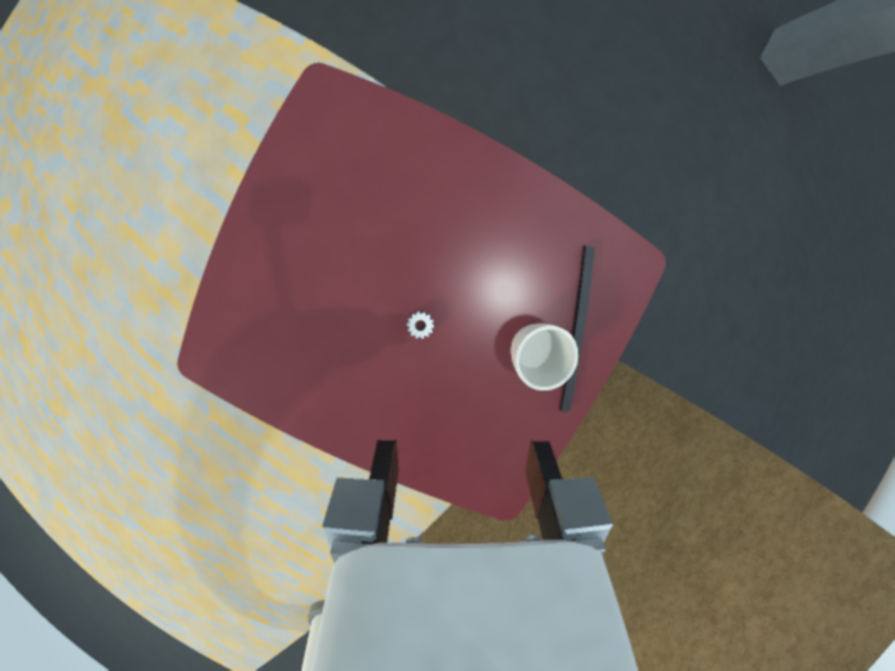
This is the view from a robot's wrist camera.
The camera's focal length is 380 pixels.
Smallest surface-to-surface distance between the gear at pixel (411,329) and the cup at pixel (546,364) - 77 mm
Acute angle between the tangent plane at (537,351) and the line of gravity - 90°
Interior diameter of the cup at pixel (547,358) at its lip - 55 mm
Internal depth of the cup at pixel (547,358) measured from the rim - 42 mm
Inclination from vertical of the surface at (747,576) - 0°
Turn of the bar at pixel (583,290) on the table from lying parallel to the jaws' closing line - 86°
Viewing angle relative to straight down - 13°
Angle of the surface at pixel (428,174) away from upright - 90°
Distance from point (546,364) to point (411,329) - 141 mm
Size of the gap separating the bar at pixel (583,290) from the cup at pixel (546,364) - 15 mm
